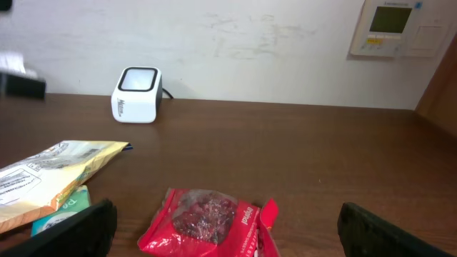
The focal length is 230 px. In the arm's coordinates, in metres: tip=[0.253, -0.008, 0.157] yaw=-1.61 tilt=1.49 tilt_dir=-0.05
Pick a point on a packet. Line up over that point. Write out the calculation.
Packet: at (41, 178)
Going straight down, the gripper lands: below the image
Error right in the image ≈ -0.211 m
Error up in the image ≈ 0.138 m
Image right, in the arm's axes = (cos(yaw), sin(yaw)) = (cos(-1.61), sin(-1.61)) = (-0.039, -0.999)
Image up, in the arm's axes = (-sin(yaw), cos(yaw)) = (0.999, -0.039)
Move = error right × image right + error up × image up = -0.211 × (-0.039, -0.999) + 0.138 × (0.999, -0.039) = (0.146, 0.205) m
Goal = tip + move = (0.253, -0.008) + (0.146, 0.205) = (0.399, 0.197) m
Length of the move = √(0.146² + 0.205²) = 0.252 m
Lined up already (within 0.02 m)? 0.252 ≥ 0.02, so no
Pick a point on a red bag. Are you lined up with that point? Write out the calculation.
Red bag: at (205, 223)
Going straight down, the gripper lands: below the image
Error right in the image ≈ -0.016 m
Error up in the image ≈ 0.099 m
Image right, in the arm's axes = (cos(yaw), sin(yaw)) = (cos(-1.61), sin(-1.61)) = (-0.039, -0.999)
Image up, in the arm's axes = (-sin(yaw), cos(yaw)) = (0.999, -0.039)
Move = error right × image right + error up × image up = -0.016 × (-0.039, -0.999) + 0.099 × (0.999, -0.039) = (0.100, 0.012) m
Goal = tip + move = (0.253, -0.008) + (0.100, 0.012) = (0.353, 0.004) m
Length of the move = √(0.100² + 0.012²) = 0.101 m
Lined up (within 0.02 m)? 0.101 ≥ 0.02, so no
